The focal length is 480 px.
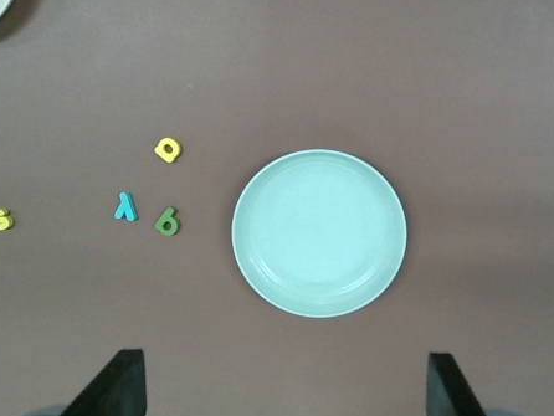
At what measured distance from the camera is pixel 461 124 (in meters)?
0.520

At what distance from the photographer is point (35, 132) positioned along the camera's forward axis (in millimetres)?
582

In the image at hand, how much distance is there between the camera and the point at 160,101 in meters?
0.555

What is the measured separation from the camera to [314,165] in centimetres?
54.2

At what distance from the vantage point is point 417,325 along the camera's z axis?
0.583 metres

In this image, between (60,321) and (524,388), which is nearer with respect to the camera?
(524,388)

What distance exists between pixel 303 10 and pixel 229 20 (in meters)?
0.082

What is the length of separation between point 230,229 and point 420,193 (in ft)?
0.748

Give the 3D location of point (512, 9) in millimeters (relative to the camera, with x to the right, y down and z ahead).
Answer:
(252, -214, 484)

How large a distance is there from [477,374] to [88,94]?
22.68 inches

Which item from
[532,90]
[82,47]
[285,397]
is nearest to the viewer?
[532,90]

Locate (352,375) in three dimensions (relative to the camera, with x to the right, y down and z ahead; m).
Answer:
(0.096, 0.212, 0.610)

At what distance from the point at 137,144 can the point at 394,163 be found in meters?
0.298

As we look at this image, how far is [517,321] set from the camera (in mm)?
566

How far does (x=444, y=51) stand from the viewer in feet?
1.653

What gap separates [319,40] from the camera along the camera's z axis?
20.37 inches

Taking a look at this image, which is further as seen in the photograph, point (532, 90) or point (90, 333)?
point (90, 333)

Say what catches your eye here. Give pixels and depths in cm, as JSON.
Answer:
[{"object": "green plate", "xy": [319, 231], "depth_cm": 56.6}]
